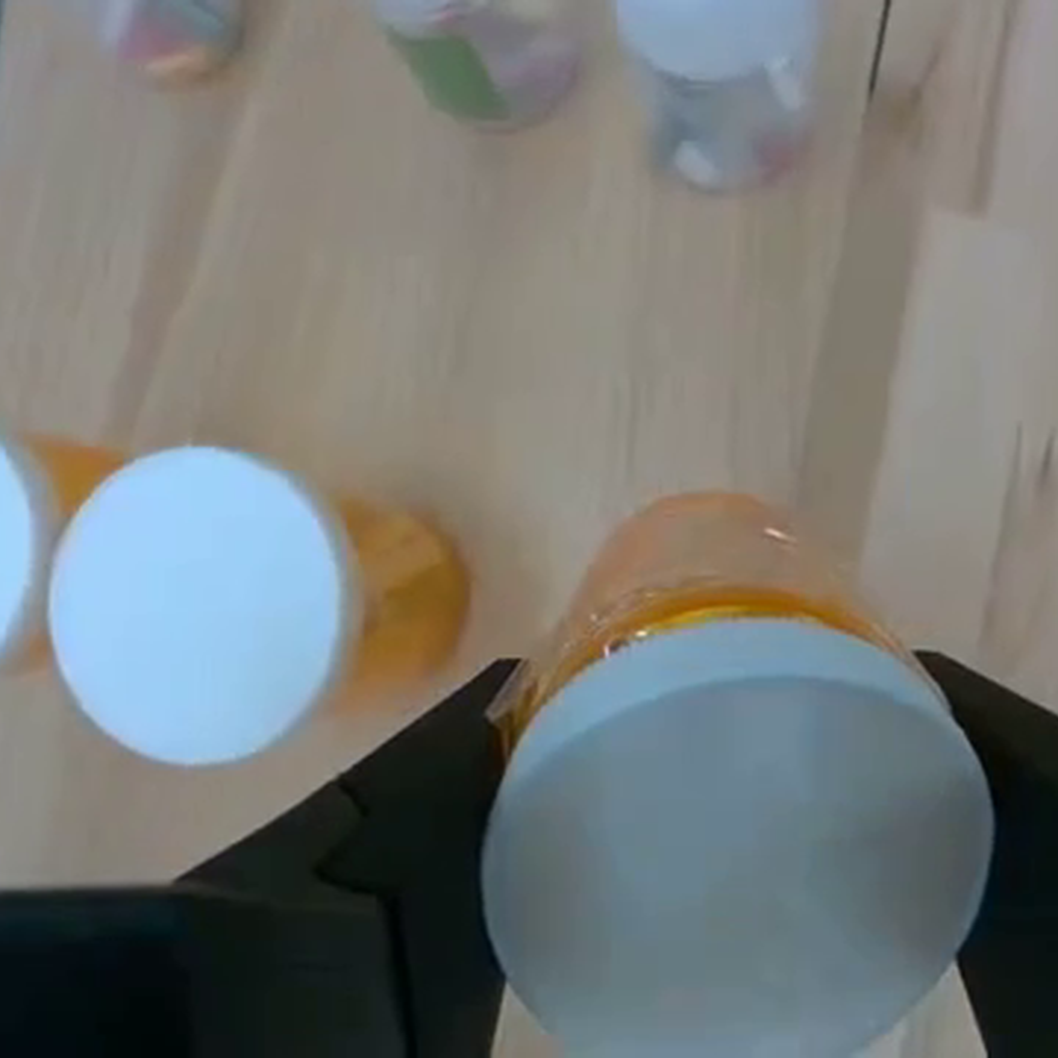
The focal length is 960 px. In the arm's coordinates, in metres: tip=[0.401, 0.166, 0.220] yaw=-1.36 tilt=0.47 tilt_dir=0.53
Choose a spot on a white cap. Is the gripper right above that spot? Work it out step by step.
White cap: pixel (739, 850)
Going straight down, the gripper lands at: (708, 705)
Gap right in the image ≈ 0.004 m
Gap up in the image ≈ -0.009 m
Image right, in the arm's axes = (cos(yaw), sin(yaw)) = (cos(-1.36), sin(-1.36)) = (0.209, -0.978)
Image up, in the arm's axes = (-sin(yaw), cos(yaw)) = (0.978, 0.209)
Move = gap right · image right + gap up · image up = 0.004 · (0.209, -0.978) + (-0.009) · (0.978, 0.209) = (-0.008, -0.006) m
New position = tip + move = (0.401, 0.166) + (-0.008, -0.006) = (0.393, 0.160) m
Distance to move = √((-0.008)² + (-0.006)²) = 0.010 m
Lined up (within 0.02 m)? 0.010 < 0.02, so yes
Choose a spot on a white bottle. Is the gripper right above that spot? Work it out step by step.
White bottle: pixel (724, 54)
Going straight down, the gripper lands at: (708, 705)
Gap right in the image ≈ 0.001 m
Gap up in the image ≈ 0.104 m
Image right, in the arm's axes = (cos(yaw), sin(yaw)) = (cos(-1.36), sin(-1.36)) = (0.209, -0.978)
Image up, in the arm's axes = (-sin(yaw), cos(yaw)) = (0.978, 0.209)
Move = gap right · image right + gap up · image up = 0.001 · (0.209, -0.978) + 0.104 · (0.978, 0.209) = (0.102, 0.021) m
New position = tip + move = (0.401, 0.166) + (0.102, 0.021) = (0.503, 0.187) m
Distance to move = √(0.102² + 0.021²) = 0.104 m
Lined up (within 0.02 m)? 0.104 ≥ 0.02, so no
